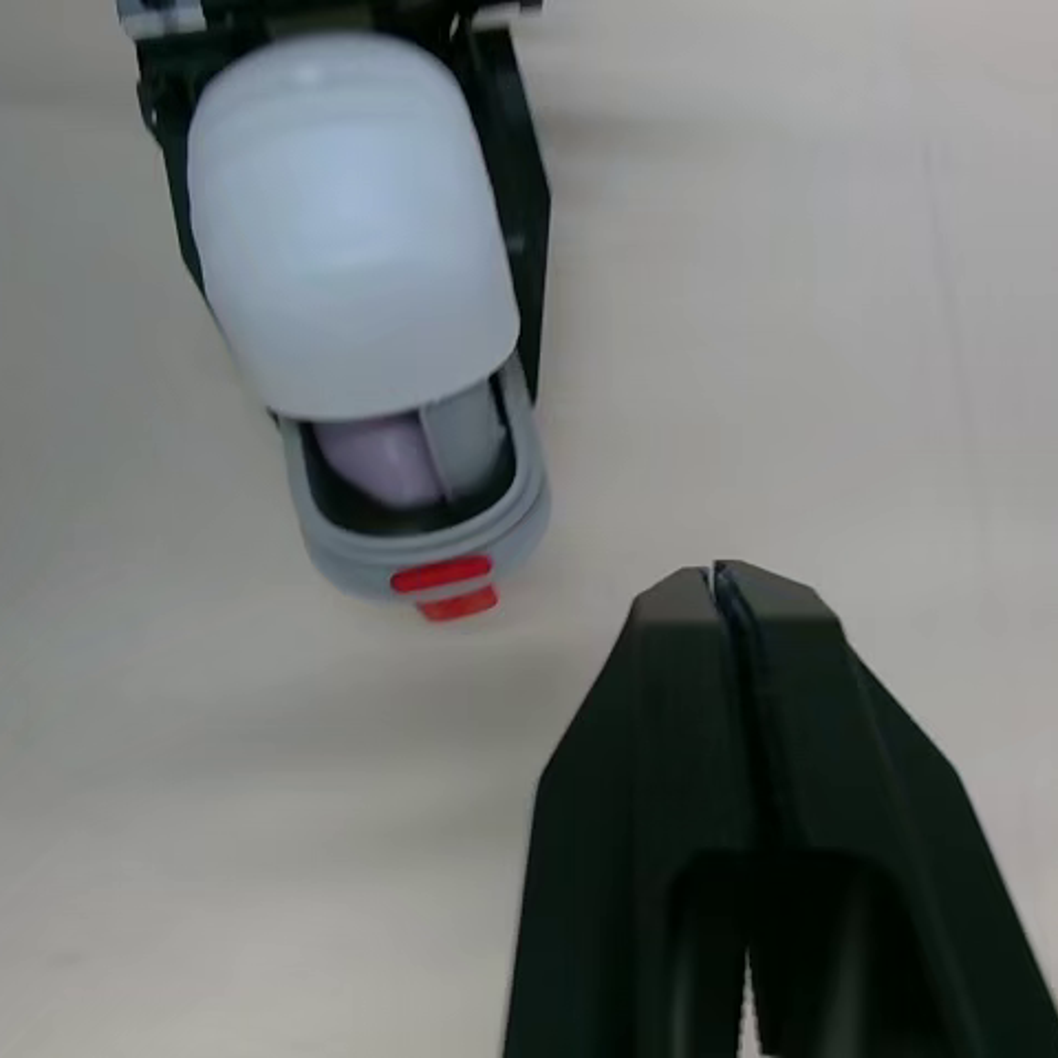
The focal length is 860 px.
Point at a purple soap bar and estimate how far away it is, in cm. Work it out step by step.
Location: (380, 452)
Endpoints: (336, 469), (430, 459)
Apparent size = sqrt((430 - 336)**2 + (469 - 459)**2) = 95 px
Physical size ~ 1.7 cm
Distance = focal length * physical size / apparent size = 860 * 1.7 / 95 = 15.4 cm
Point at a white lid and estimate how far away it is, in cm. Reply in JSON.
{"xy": [347, 230], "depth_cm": 12.5}
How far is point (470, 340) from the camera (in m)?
0.140
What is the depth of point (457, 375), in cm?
14.0
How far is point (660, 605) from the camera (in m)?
0.081
